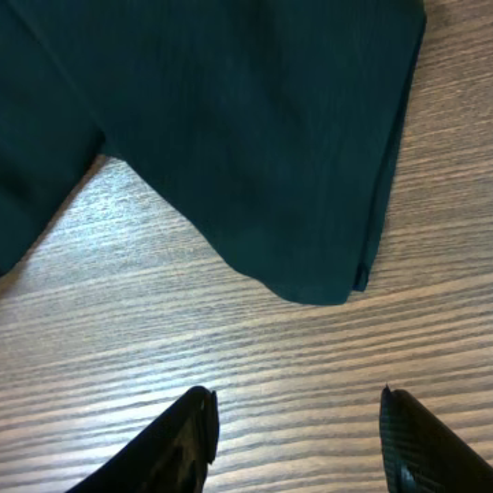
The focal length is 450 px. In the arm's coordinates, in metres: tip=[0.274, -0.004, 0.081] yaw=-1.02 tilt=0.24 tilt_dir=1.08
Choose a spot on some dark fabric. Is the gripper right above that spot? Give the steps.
Dark fabric: pixel (240, 93)
Spot straight below the gripper: (326, 282)
Gap right in the picture ≈ -0.032 m
Gap up in the picture ≈ 0.074 m
Picture right, in the arm's axes = (cos(yaw), sin(yaw)) = (cos(-1.02), sin(-1.02)) = (0.523, -0.852)
Picture up, in the arm's axes = (-sin(yaw), cos(yaw)) = (0.852, 0.523)
Move = gap right × picture right + gap up × picture up = -0.032 × (0.523, -0.852) + 0.074 × (0.852, 0.523) = (0.046, 0.066) m
Goal = tip + move = (0.274, -0.004) + (0.046, 0.066) = (0.320, 0.062) m
Distance to move = √(0.046² + 0.066²) = 0.080 m
Lined up (within 0.02 m)? 0.080 ≥ 0.02, so no
